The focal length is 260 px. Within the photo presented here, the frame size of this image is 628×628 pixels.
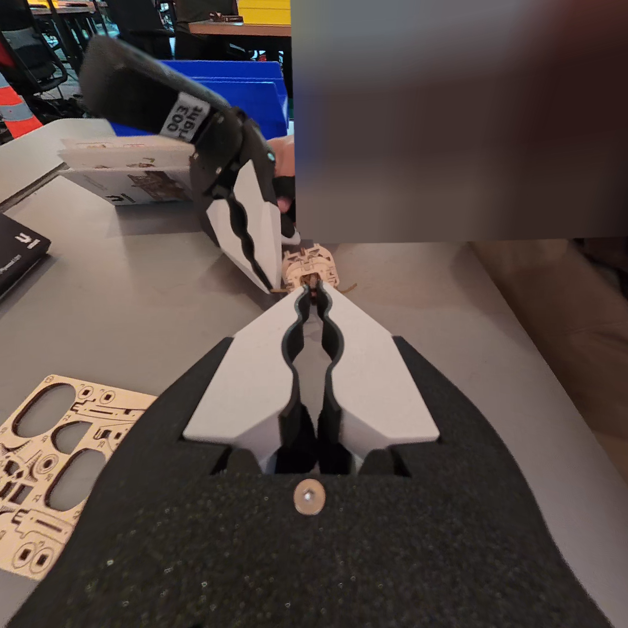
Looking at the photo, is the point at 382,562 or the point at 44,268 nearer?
the point at 382,562

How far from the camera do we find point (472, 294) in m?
0.26

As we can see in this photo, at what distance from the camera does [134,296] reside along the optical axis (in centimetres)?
24.7

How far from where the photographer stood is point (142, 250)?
0.959 ft

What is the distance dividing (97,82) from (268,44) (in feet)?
5.57

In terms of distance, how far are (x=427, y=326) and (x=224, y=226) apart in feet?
0.63

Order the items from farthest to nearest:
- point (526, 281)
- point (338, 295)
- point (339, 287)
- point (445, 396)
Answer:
point (526, 281)
point (339, 287)
point (338, 295)
point (445, 396)

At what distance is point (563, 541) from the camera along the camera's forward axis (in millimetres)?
138

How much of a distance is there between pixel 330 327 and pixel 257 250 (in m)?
0.12

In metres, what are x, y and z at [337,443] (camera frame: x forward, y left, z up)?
(0.167, -0.015, -0.082)

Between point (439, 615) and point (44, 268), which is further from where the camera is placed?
point (44, 268)

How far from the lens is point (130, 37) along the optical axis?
153.3 centimetres

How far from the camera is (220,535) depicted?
45mm

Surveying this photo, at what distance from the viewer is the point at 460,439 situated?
0.06m

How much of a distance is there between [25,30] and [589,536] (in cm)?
332.2

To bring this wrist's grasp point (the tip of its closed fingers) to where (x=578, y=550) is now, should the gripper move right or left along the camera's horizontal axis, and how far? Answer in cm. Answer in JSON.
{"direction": "right", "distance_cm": 13.6}

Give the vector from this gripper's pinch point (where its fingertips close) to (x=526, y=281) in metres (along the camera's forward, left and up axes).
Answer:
(0.204, -0.288, 0.030)

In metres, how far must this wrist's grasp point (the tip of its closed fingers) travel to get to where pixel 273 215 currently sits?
0.08

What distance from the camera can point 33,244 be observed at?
0.855 ft

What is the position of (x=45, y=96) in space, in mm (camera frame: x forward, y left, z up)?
(2781, 2833, 2294)

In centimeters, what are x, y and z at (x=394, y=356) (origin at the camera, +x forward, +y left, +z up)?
(8.9, -2.7, -1.4)

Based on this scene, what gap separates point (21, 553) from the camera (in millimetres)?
129

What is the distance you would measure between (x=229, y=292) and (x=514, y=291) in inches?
14.74

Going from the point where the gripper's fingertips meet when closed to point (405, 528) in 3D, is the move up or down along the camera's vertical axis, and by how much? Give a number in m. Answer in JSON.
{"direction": "down", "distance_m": 0.052}

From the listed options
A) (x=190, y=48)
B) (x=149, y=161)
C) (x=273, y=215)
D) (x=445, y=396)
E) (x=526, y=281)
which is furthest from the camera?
(x=190, y=48)

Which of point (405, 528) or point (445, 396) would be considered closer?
point (405, 528)

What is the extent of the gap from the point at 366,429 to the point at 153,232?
0.35 m
